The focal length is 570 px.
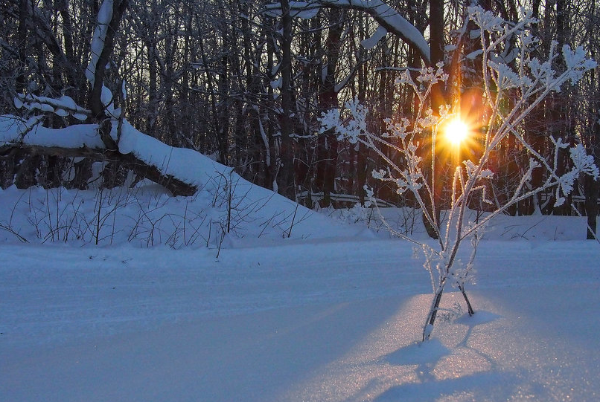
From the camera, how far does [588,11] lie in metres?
13.5

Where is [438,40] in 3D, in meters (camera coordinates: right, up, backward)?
(2.38, 2.76, -9.94)

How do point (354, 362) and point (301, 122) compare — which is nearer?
point (354, 362)

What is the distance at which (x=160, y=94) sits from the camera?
43.1ft

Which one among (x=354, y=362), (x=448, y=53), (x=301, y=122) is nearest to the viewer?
(x=354, y=362)

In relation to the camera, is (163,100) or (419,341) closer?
(419,341)

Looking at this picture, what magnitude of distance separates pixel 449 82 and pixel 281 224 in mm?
3992

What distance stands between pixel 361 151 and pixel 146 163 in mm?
9685

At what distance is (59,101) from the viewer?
8193mm

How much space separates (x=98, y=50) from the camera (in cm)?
855

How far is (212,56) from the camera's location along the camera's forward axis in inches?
611

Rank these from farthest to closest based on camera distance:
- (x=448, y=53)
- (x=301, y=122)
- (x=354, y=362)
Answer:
(x=301, y=122)
(x=448, y=53)
(x=354, y=362)

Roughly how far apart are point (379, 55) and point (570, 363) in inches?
717

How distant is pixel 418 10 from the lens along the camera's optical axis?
12.2 metres

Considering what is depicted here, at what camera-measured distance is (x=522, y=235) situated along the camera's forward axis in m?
10.0

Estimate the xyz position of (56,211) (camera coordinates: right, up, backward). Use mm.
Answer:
(-3044, -138, -7188)

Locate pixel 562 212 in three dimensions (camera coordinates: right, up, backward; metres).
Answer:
(8.17, -0.38, -17.53)

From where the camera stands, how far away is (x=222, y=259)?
19.6 feet

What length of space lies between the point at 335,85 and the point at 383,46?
3942mm

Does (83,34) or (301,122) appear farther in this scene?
(301,122)

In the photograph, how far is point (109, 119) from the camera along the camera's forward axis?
8473 mm

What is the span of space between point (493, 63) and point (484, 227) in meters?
1.13

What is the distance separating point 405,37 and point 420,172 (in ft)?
25.4
